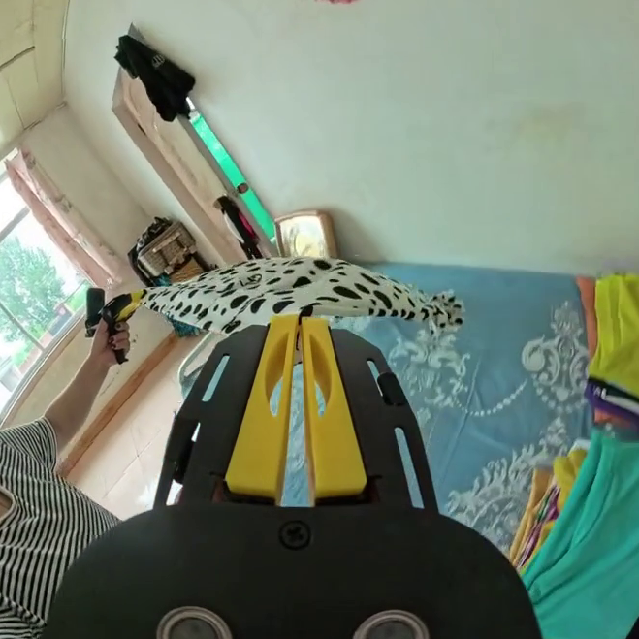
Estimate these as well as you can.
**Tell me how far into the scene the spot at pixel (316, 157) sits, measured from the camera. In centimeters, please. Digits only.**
101.4

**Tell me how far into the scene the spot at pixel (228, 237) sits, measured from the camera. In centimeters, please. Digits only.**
218.0

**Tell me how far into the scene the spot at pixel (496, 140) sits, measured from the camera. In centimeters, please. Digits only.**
57.5

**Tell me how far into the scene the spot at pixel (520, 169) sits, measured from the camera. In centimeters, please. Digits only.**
59.1

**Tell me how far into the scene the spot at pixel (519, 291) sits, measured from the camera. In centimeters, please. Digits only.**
75.2

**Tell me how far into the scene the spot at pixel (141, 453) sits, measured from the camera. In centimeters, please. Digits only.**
216.7

